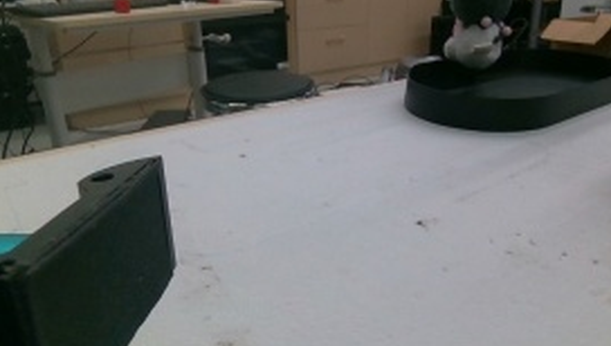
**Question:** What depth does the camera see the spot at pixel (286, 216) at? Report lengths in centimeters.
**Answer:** 28.3cm, roughly.

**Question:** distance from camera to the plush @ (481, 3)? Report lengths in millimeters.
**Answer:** Estimated at 471mm.

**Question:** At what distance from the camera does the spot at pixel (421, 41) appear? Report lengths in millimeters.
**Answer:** That's 3346mm.

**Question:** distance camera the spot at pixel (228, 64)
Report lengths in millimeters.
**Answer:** 2711mm.

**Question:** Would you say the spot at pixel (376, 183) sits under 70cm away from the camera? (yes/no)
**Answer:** yes

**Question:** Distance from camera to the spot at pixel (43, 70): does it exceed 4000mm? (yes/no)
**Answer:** no

